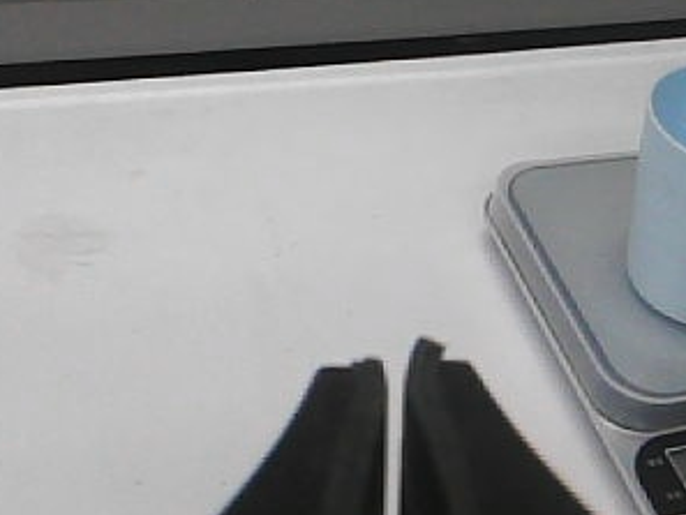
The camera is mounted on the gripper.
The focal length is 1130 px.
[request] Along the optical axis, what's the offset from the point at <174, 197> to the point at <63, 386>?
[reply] about -0.093 m
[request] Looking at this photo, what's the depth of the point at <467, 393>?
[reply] about 0.111 m
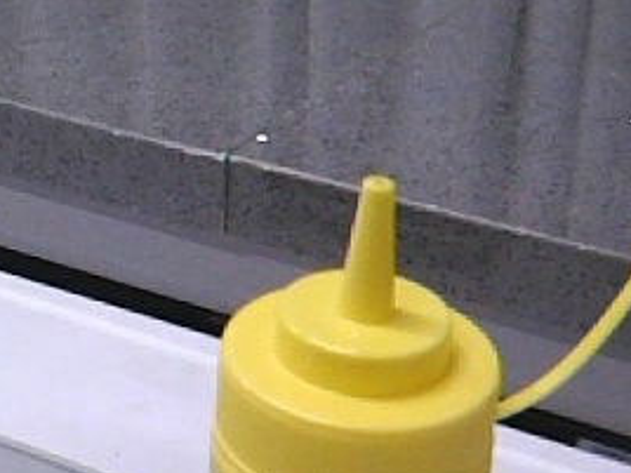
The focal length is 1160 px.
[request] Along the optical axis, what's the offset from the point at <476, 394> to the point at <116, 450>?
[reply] about 0.244 m
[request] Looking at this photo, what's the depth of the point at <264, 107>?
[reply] about 0.583 m
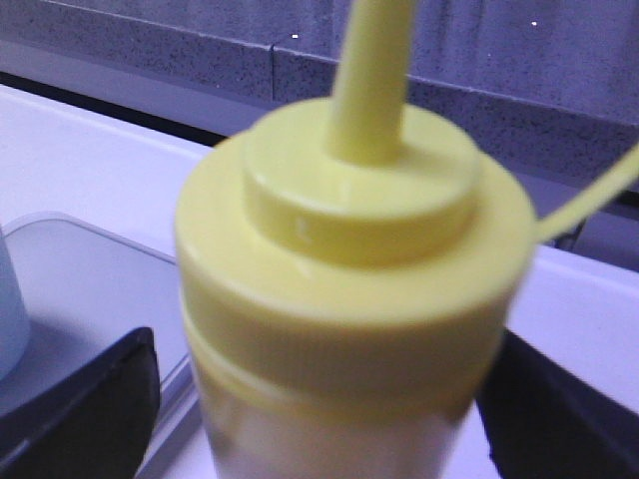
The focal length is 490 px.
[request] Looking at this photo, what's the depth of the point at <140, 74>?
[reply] about 0.422 m
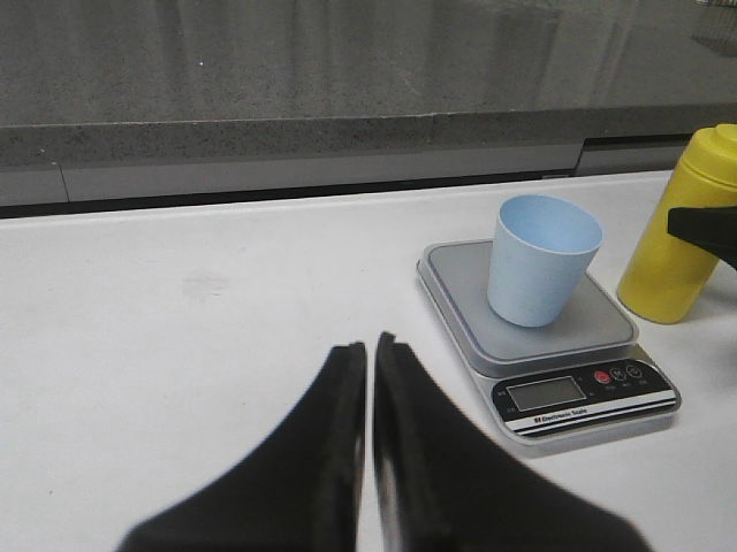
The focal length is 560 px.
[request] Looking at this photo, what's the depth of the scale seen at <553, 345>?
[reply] about 0.427 m
